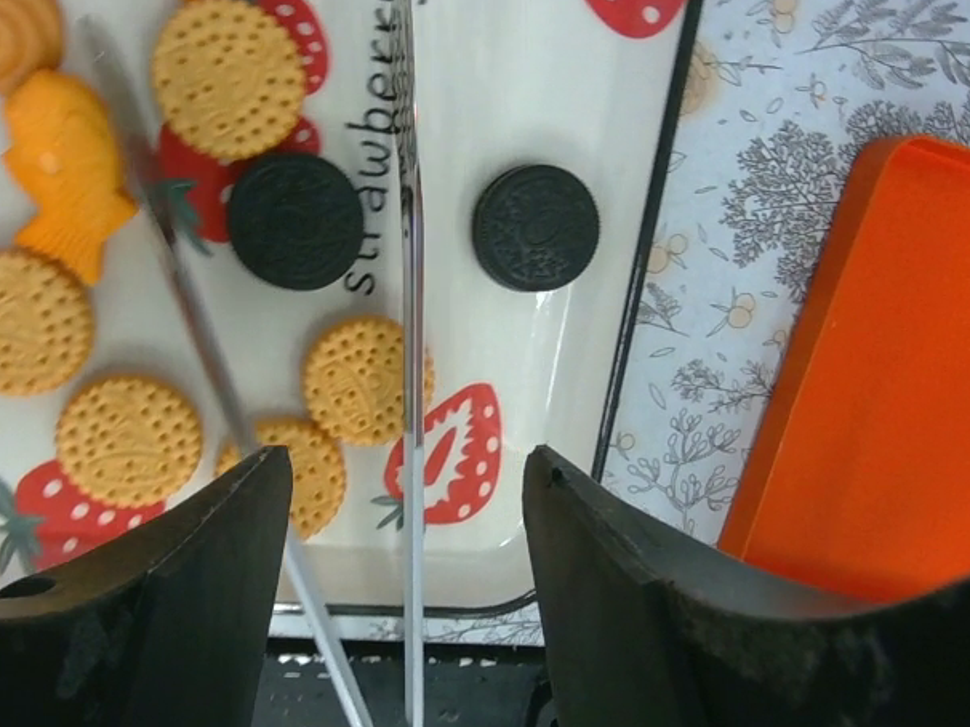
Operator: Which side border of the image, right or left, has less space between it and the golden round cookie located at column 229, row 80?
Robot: left
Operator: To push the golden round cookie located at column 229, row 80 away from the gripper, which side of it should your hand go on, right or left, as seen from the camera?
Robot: right
